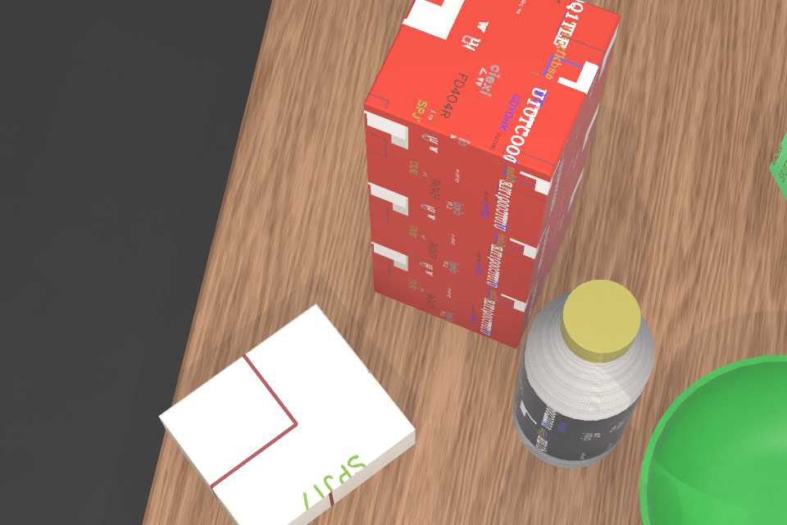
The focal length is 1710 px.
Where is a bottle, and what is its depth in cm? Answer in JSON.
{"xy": [582, 374], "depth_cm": 67.6}
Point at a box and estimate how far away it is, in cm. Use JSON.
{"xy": [481, 152], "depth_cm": 61.6}
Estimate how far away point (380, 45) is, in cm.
85.8
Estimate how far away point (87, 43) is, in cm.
156.7
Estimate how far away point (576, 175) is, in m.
0.736
